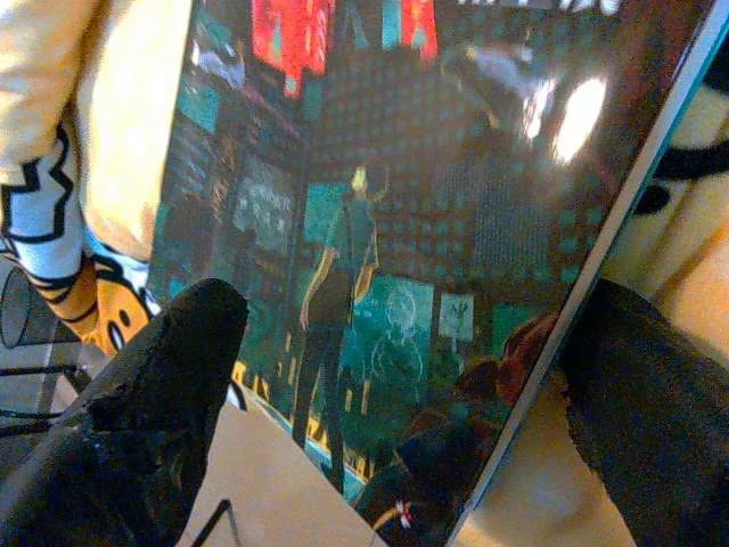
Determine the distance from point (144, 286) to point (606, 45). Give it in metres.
Around 0.291 m.
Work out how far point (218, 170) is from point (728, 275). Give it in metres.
I'd say 0.140 m.
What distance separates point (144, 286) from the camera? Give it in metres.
That's 0.295 m.
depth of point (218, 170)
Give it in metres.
The camera is 0.155 m from point (218, 170).
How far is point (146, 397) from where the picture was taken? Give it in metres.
The depth is 0.061 m.
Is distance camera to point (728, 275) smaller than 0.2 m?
yes
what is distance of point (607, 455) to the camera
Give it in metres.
Looks like 0.080 m.
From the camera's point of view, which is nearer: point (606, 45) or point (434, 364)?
Point (606, 45).
